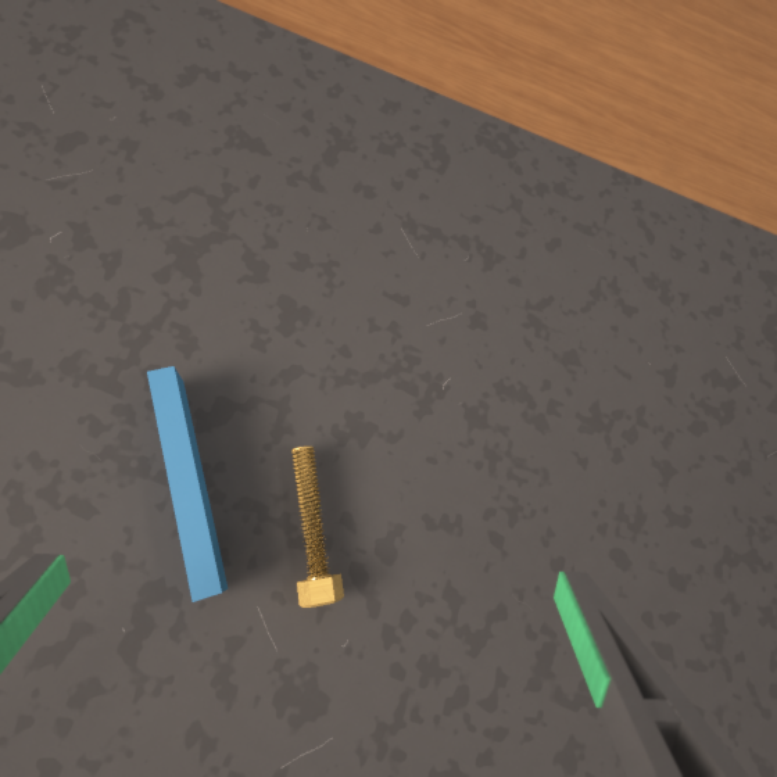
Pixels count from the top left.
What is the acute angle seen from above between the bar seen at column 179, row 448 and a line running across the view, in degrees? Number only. 73
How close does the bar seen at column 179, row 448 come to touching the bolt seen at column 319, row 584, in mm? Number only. 22
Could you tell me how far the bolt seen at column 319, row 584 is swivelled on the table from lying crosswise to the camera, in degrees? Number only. 80
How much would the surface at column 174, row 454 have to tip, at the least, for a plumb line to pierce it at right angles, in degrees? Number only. 0
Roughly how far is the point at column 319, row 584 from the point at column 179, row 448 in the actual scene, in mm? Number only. 61
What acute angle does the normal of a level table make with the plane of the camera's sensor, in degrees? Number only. 70
